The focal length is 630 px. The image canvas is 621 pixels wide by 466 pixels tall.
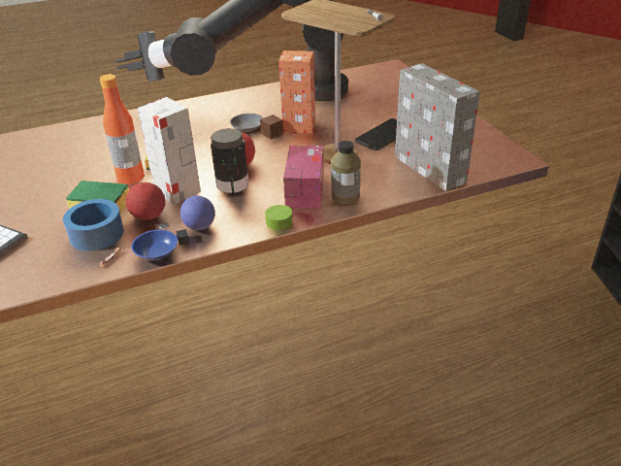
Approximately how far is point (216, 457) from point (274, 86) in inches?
39.97

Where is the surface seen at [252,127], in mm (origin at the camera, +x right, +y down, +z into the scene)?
(-139, -253, 1512)

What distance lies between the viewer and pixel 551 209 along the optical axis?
2537mm

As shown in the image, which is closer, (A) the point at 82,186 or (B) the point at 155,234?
(B) the point at 155,234

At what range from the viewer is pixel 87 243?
1164 millimetres

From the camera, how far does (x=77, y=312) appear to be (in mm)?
2132

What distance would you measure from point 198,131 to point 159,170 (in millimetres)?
306

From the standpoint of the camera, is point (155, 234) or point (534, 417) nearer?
point (155, 234)

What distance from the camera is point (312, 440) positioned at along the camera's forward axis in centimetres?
170.4

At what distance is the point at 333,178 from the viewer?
1256 millimetres

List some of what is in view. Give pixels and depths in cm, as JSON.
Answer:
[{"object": "bowl", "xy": [154, 245], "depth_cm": 117.8}, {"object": "cylinder", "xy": [278, 216], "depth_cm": 120.5}, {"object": "box", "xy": [304, 177], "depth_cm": 123.0}]

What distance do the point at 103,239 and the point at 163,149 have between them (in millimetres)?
204

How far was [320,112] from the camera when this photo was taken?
1614 millimetres

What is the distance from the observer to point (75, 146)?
1.505 metres

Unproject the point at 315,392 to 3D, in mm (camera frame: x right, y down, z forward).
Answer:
(16, 465, 1832)

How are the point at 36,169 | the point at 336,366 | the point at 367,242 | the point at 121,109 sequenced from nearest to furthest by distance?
the point at 121,109 < the point at 36,169 < the point at 336,366 < the point at 367,242

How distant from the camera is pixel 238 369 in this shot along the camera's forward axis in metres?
1.911

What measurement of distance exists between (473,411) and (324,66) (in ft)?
3.379
